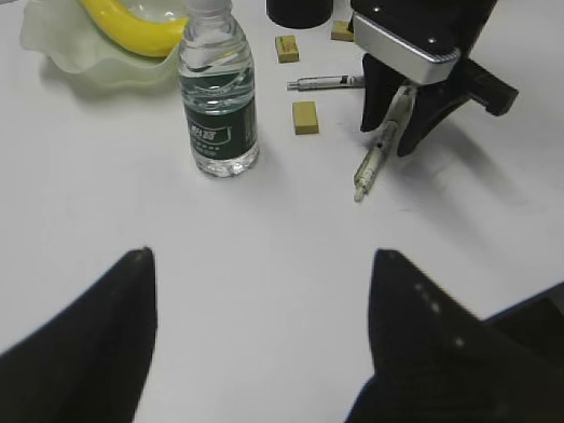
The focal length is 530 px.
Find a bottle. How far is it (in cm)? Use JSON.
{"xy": [217, 62], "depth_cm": 36.6}
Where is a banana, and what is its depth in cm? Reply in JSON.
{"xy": [147, 39], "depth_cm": 54.8}
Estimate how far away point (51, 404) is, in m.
0.064
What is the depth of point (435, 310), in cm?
8.9
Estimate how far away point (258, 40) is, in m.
0.589
